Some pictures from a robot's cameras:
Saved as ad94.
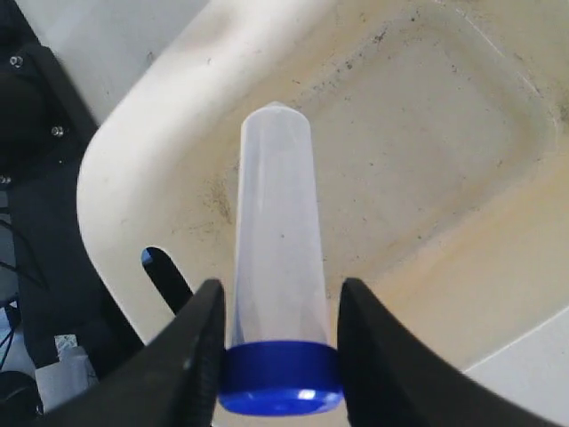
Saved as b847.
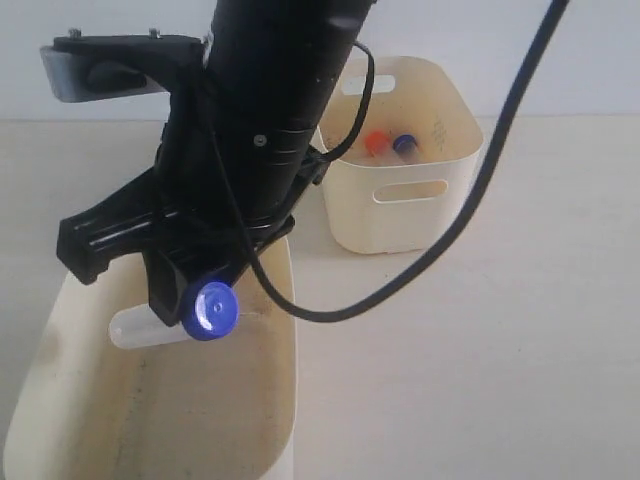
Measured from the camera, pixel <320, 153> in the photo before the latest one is 0.32 m away.
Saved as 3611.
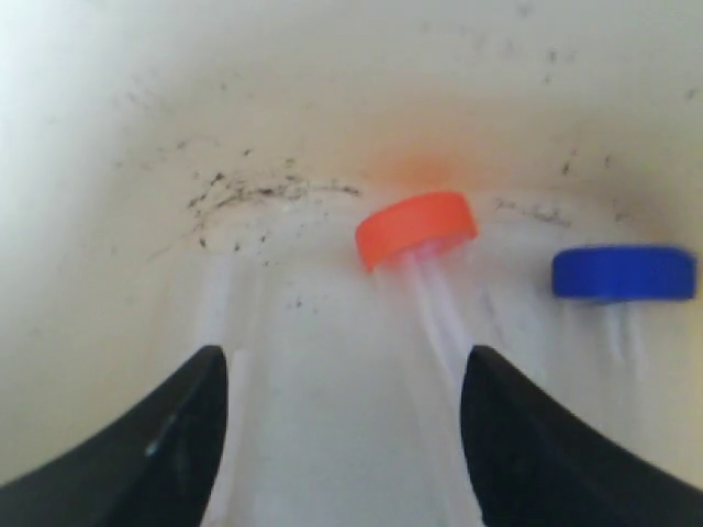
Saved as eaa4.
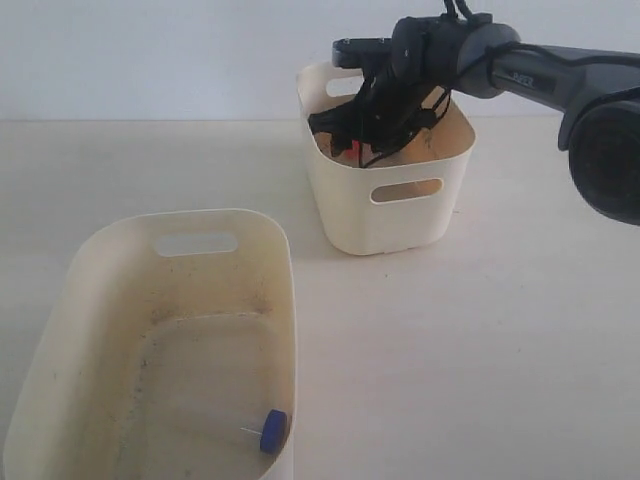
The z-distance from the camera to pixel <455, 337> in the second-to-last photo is 0.17 m.
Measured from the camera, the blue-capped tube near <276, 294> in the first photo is 0.12 m away.
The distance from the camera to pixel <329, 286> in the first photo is 0.32 m.
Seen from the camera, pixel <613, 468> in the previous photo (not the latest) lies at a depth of 0.07 m.
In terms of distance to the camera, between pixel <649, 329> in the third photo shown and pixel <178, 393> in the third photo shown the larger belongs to pixel <649, 329> in the third photo shown.
